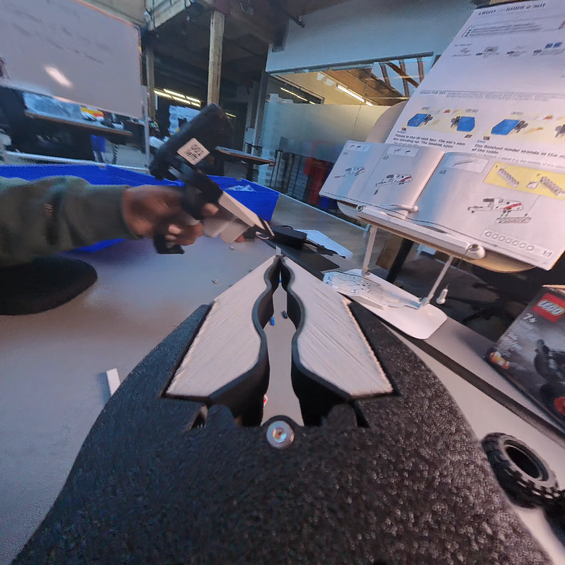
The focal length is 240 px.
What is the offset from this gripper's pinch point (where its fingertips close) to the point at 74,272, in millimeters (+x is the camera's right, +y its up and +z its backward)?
(-296, -1, -184)

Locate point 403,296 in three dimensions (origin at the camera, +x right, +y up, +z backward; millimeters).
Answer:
(267, -31, -524)

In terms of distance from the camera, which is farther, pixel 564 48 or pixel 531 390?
pixel 564 48

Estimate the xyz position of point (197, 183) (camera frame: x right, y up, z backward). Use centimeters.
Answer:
(-10.1, 11.8, -28.2)

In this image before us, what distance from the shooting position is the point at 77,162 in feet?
4.194

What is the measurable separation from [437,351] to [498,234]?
0.194m

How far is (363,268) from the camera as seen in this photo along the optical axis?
55.3cm

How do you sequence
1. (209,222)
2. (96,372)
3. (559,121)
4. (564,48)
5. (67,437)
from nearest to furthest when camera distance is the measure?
(67,437) → (96,372) → (209,222) → (559,121) → (564,48)

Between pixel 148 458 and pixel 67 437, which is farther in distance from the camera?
pixel 67 437

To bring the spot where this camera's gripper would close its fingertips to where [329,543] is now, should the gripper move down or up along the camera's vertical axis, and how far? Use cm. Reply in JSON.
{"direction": "down", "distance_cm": 5.7}

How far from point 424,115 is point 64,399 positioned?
0.641 metres

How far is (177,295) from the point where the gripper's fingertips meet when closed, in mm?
274

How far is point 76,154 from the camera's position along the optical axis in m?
2.336

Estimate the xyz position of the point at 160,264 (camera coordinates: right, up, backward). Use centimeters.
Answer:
(-22.7, 3.3, -44.0)

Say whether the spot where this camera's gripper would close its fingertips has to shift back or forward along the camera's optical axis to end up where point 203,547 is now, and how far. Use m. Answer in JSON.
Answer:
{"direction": "back", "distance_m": 0.115}

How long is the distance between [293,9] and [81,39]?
481.8cm

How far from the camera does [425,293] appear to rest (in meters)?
2.356

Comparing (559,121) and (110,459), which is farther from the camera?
(559,121)

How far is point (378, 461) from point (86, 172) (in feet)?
2.561

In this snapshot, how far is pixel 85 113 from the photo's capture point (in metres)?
2.727

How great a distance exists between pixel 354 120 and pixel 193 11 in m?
4.124

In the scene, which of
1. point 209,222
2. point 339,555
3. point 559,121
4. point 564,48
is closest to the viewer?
point 339,555

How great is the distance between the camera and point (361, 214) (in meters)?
0.451

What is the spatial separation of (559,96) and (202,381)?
0.571m

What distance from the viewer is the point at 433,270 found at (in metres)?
3.057

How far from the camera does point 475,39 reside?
1.401 ft

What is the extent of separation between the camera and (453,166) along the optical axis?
0.380 metres
